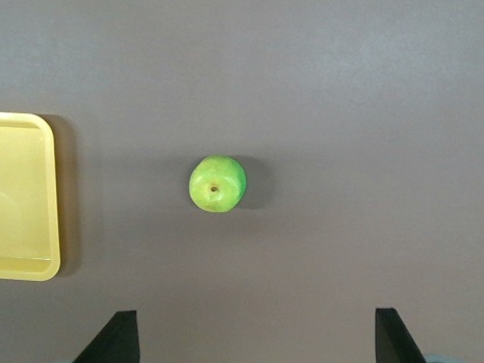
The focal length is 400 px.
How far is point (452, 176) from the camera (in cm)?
59.5
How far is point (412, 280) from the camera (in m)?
0.627
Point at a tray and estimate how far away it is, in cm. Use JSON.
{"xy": [50, 200], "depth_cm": 60.6}
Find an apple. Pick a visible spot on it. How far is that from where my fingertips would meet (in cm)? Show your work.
Where the fingertips would meet: at (256, 316), depth ≈ 16.4 cm
Apple: at (219, 183), depth ≈ 54.7 cm
Ahead = object depth − fingertip depth = 54.7 − 16.4 = 38.3 cm
Right of the fingertips ≈ -7.6 cm
Down from the fingertips ≈ -4.2 cm
Straight-line distance = √(ahead² + right² + down²) = √(38.3² + (-7.6)² + (-4.2)²) = 39.3 cm
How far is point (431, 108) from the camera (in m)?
0.581
